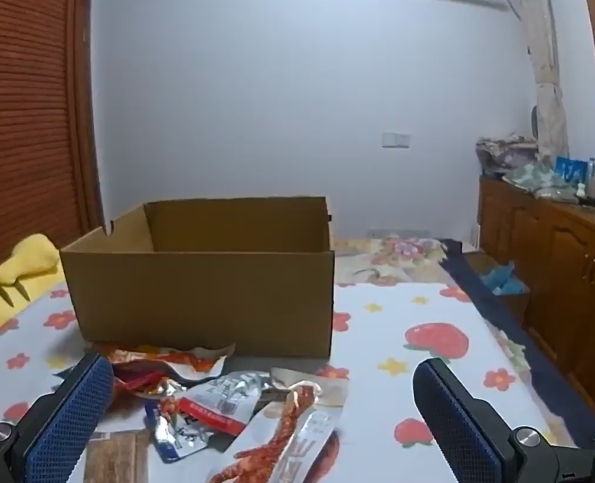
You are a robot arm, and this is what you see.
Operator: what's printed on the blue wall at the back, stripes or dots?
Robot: Neither, the back wall is plain with no stripes or dots.
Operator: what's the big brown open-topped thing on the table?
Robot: It's a cardboard box.
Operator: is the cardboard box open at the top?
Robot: Yes, it's open.
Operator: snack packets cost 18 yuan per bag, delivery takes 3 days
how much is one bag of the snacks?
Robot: 18 yuan
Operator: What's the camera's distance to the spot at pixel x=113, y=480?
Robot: 7.6 inches
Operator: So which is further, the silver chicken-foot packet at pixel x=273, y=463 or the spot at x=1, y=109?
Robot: the spot at x=1, y=109
